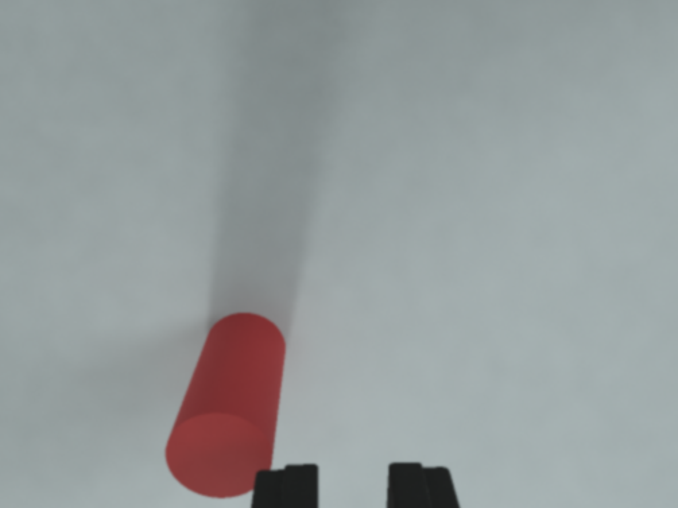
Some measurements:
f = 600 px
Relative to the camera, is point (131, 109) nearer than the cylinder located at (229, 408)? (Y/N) N.
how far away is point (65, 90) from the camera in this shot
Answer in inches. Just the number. 7.4
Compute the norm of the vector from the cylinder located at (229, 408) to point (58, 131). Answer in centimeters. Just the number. 10.3
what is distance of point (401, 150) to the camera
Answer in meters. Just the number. 0.195
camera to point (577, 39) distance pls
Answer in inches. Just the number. 7.2
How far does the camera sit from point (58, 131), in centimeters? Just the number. 19.1
